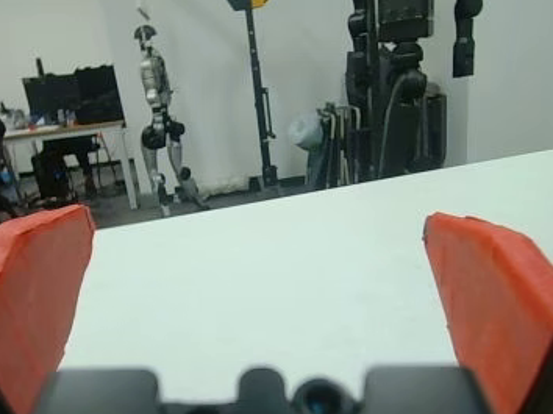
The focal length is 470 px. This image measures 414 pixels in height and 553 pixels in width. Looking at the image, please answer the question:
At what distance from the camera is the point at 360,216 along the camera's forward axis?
1.790 feet

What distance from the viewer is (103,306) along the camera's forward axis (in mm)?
383

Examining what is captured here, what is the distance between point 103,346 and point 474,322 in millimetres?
282

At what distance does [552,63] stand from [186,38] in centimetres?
193.5

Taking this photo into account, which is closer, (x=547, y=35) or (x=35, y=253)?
(x=35, y=253)

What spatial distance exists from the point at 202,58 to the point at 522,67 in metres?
1.747

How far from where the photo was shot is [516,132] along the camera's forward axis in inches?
87.86

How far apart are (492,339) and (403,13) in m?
1.667

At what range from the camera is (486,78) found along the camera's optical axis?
2164 mm

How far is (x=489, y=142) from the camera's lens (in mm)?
2222

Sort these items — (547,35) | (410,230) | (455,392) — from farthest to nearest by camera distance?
(547,35) > (410,230) > (455,392)

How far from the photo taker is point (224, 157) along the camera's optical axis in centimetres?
317.2

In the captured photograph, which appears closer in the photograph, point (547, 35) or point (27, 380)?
point (27, 380)

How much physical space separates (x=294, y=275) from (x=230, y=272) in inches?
2.52

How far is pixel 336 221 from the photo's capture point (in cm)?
54.1

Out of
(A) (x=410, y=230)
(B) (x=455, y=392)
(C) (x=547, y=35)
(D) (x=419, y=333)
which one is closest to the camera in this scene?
(B) (x=455, y=392)

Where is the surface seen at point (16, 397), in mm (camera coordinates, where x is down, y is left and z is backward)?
(36, 50, -85)

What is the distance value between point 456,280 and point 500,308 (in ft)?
0.067

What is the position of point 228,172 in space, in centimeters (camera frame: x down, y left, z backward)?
(-22.6, 32.0, -319.1)

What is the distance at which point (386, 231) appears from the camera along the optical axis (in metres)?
0.485

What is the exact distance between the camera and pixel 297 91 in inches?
123.30

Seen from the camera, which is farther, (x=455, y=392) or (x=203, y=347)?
(x=203, y=347)

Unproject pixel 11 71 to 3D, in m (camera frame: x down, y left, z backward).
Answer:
(-1.149, 2.255, -4.093)
